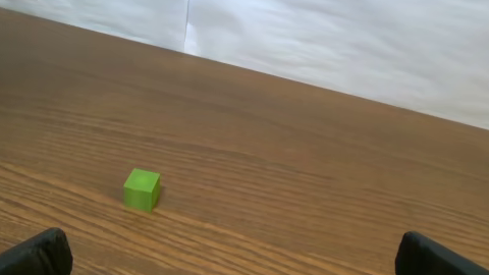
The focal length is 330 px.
Operator: Does the green cube appear on the left or right relative to the tool tip? Answer in a sentence.
Robot: To center on the green cube, the arm must translate left.
Operator: From where this photo was taken, how far away is the green cube? Answer in a sentence.
Robot: The distance from the camera to the green cube is 315 mm.
